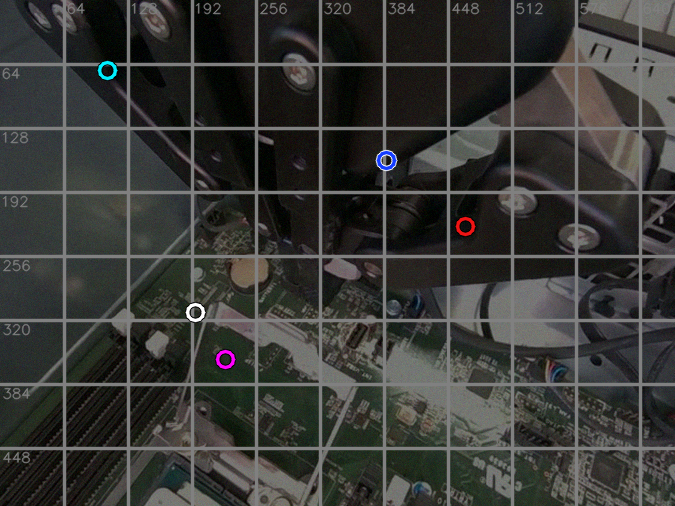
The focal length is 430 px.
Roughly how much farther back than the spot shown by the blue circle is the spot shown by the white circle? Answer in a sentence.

The difference in camera distance, the spot shown by the white circle minus the spot shown by the blue circle, is 0.129m.

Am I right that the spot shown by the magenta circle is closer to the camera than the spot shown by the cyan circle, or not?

No.

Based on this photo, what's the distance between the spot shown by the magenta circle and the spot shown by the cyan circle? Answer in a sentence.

Between the spot shown by the magenta circle and the spot shown by the cyan circle, the distance is 0.138m.

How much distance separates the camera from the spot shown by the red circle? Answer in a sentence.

The spot shown by the red circle has a depth from the camera of 0.088m.

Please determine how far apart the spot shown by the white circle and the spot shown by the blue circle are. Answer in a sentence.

The Euclidean distance from the spot shown by the white circle to the spot shown by the blue circle measures 0.158m.

